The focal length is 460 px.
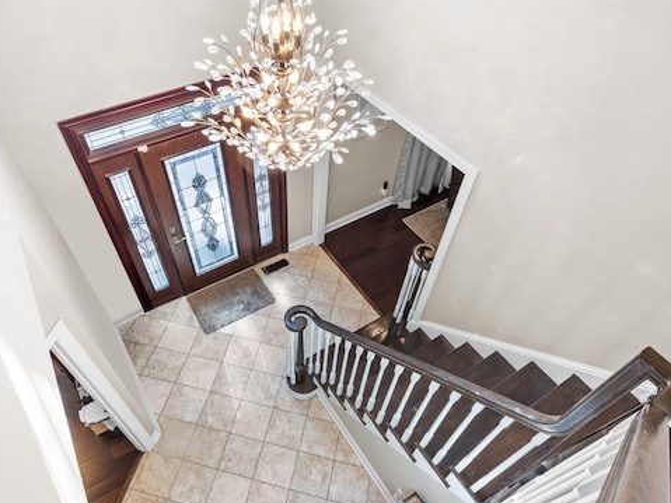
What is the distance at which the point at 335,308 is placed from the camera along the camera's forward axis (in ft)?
16.1

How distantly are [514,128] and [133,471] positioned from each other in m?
3.83

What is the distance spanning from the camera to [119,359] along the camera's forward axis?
3.77 m

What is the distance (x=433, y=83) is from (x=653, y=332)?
6.48ft

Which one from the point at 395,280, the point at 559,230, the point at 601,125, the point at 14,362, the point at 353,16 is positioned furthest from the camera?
the point at 395,280

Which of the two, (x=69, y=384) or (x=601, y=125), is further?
(x=69, y=384)

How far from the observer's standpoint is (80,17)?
2751 millimetres

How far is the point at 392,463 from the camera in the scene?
133 inches

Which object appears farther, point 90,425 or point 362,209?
point 362,209

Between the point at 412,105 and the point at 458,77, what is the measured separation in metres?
0.48

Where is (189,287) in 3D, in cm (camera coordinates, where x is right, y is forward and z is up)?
(-162, 489, -40)

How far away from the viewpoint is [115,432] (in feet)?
12.7

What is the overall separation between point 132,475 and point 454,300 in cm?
309

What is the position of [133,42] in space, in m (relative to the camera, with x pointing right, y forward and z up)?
(-1.39, 3.04, 1.43)

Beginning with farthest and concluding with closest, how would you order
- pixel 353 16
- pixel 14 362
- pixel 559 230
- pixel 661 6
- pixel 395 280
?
pixel 395 280, pixel 353 16, pixel 559 230, pixel 661 6, pixel 14 362

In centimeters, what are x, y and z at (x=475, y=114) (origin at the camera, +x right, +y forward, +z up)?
(88, 300, 87)

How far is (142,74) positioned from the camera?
3206 mm

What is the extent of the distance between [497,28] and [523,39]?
0.17 metres

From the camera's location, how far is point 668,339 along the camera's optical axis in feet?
8.42

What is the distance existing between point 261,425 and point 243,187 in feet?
7.44

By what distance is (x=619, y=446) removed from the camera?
3.92ft

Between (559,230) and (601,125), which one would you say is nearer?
(601,125)

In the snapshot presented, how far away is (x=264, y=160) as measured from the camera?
258 centimetres
